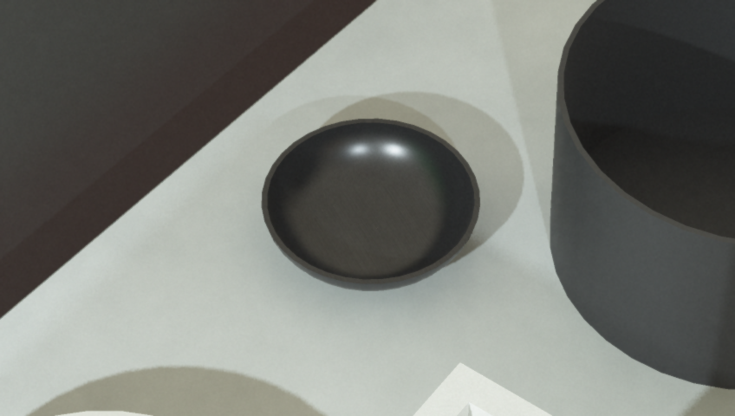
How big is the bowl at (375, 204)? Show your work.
Physical size ≈ 11.3 cm
Edge pixels: (262, 204), (479, 204)
Size in the image = 479 - 262 = 217 px
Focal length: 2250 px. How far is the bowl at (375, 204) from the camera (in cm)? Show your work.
Distance from the camera = focal length * physical size / size in the image = 2250 * 11.3 / 217 = 117.2 cm
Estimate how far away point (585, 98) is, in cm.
118.4
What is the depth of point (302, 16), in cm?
137.4
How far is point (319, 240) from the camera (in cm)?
118.6
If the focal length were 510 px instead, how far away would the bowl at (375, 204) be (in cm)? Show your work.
Distance from the camera = focal length * physical size / size in the image = 510 * 11.3 / 217 = 26.6 cm
